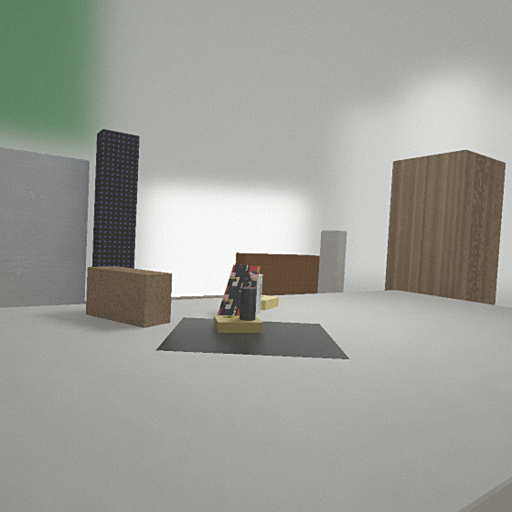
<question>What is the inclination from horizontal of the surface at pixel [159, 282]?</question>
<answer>90 deg.</answer>
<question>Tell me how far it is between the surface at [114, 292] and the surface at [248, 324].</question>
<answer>26.8 cm.</answer>
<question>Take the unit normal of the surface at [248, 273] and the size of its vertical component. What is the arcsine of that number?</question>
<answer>44 deg.</answer>
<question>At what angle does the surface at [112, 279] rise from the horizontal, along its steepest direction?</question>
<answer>90 deg.</answer>
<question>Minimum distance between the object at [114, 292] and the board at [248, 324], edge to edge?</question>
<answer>8.5 cm.</answer>
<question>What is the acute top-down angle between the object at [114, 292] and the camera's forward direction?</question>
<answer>58 deg.</answer>
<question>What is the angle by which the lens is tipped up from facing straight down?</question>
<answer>88 deg.</answer>
